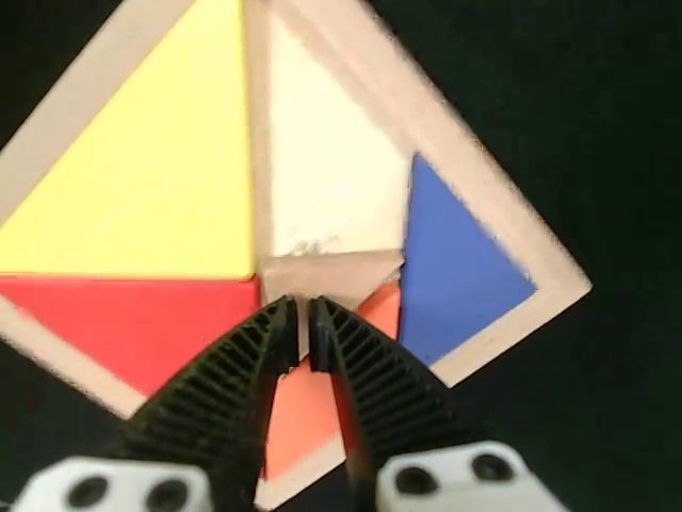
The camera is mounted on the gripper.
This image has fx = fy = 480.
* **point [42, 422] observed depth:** 5.6 inches
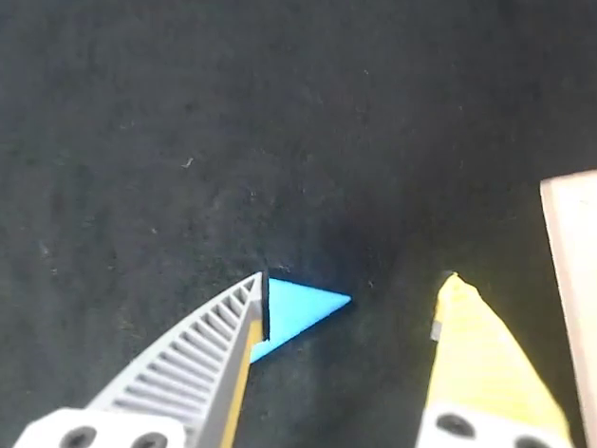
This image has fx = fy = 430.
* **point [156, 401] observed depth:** 3.2 inches
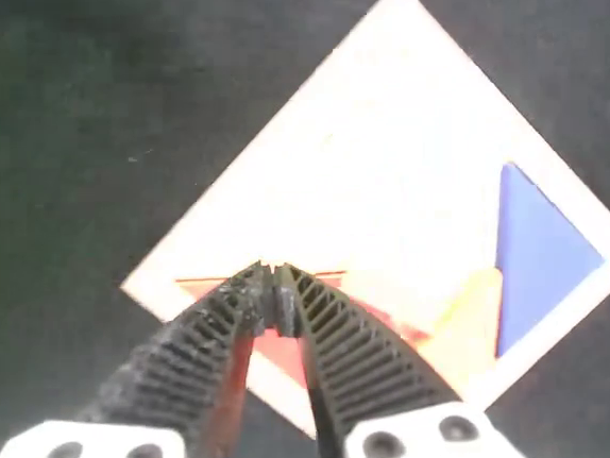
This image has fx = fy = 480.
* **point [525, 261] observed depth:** 6.5 inches
